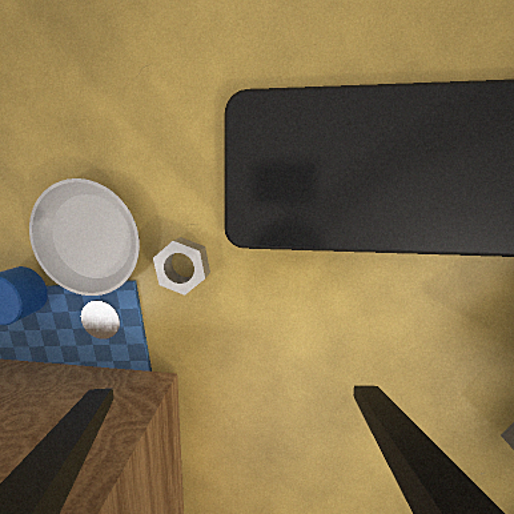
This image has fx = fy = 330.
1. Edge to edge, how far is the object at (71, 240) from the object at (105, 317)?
0.01 metres
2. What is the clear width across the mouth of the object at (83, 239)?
0.06 metres
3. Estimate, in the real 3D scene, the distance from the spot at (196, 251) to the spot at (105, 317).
0.07 metres
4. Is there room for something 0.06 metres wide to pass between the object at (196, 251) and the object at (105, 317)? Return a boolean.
false
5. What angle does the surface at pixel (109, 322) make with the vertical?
90 degrees
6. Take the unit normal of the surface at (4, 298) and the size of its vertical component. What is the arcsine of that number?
90 degrees
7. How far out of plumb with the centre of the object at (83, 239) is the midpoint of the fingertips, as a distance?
0.10 metres
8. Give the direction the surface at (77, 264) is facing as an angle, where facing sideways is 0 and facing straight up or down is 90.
89 degrees
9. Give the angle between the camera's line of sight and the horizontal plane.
78 degrees
